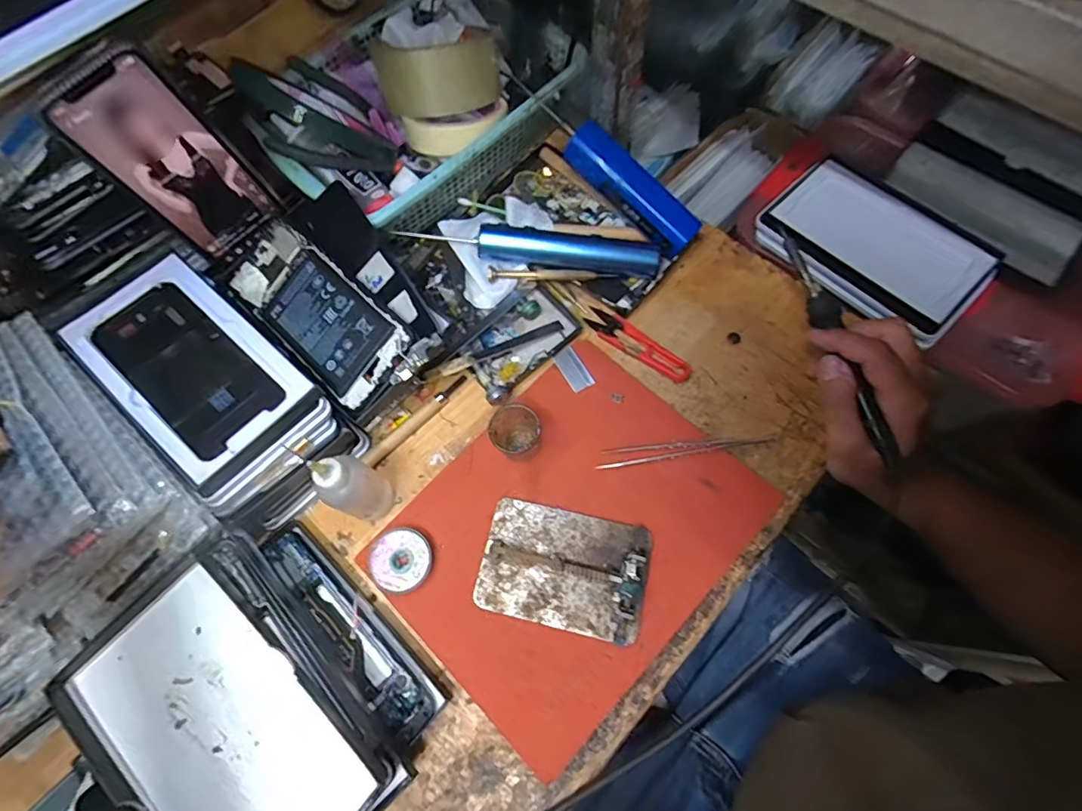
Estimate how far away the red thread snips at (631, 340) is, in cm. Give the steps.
Edge pixels: (590, 309), (692, 372)
Real span across the line of sight ≈ 10.2 cm
Span in the image = √((692 - 590)² + (372 - 309)²) = 120 px
Focal length ≈ 510 px
Depth = focal length · real span / span in the image = 510 · 10.2 / 120 = 43.4 cm
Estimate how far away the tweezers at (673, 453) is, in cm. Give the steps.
Edge pixels: (595, 467), (775, 437)
Real span across the line of sight ≈ 14.2 cm
Span in the image = √((775 - 595)² + (467 - 437)²) = 182 px
Depth = focal length · real span / span in the image = 510 · 14.2 / 182 = 39.8 cm
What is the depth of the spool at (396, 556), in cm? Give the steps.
Edge pixels: (400, 527), (400, 594)
Real span across the line of sight ≈ 5.0 cm
Span in the image = 594 - 527 = 67 px
Depth = focal length · real span / span in the image = 510 · 5.0 / 67 = 38.1 cm
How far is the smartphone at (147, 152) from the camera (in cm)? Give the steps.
Edge pixels: (82, 75), (240, 239)
Real span across the line of sight ≈ 16.2 cm
Span in the image = √((240 - 82)² + (239 - 75)²) = 228 px
Depth = focal length · real span / span in the image = 510 · 16.2 / 228 = 36.2 cm
